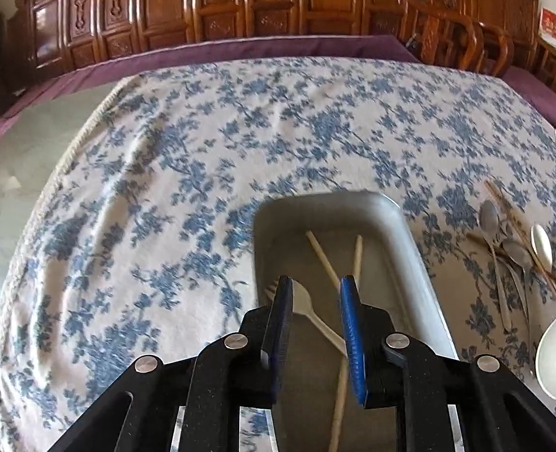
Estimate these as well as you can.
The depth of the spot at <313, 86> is 48.3 centimetres.
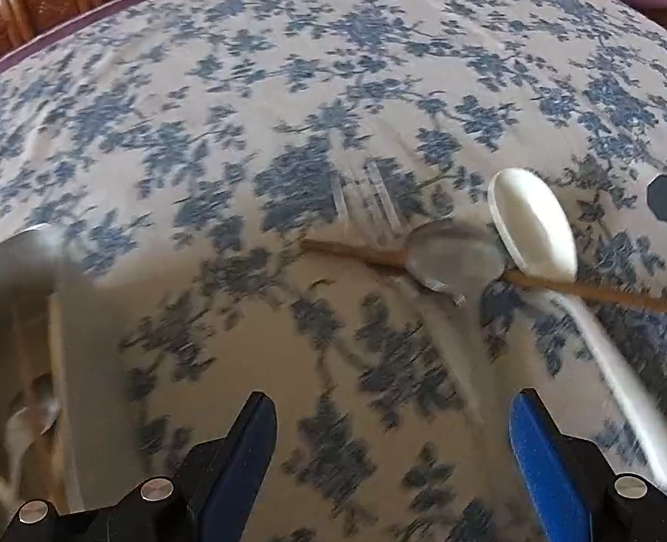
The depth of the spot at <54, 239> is 16.8 centimetres.
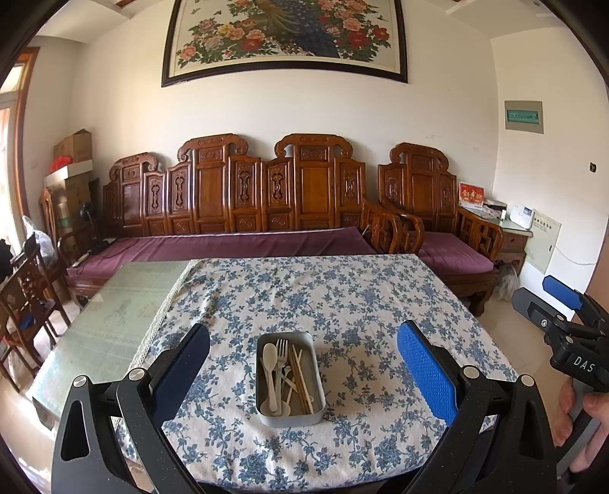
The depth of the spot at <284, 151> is 144.4 centimetres.
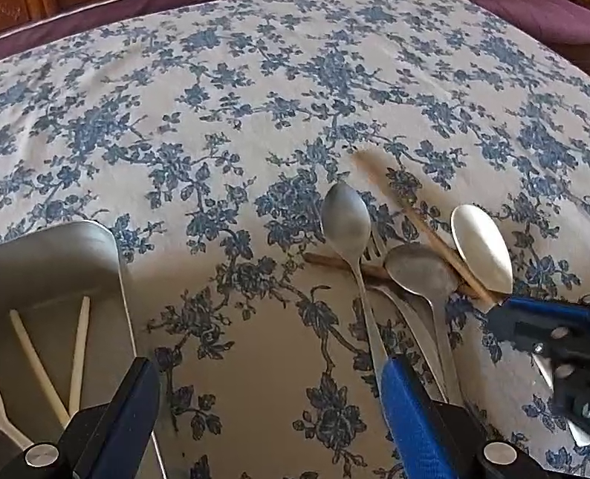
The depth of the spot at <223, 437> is 19.5 centimetres.
